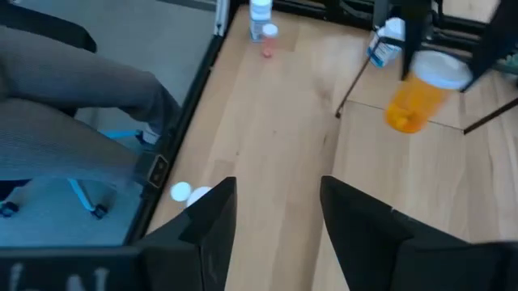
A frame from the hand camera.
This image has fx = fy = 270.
Query: Specify the displacement of the fingertips to the white bottle cap at (x=438, y=68), resolved along the gripper's left-right, up-down and forward-back axes. Measure in centimetres. Roughly is fine. Number only. Positive means right and up and forward.
Result: [14, 4, 13]
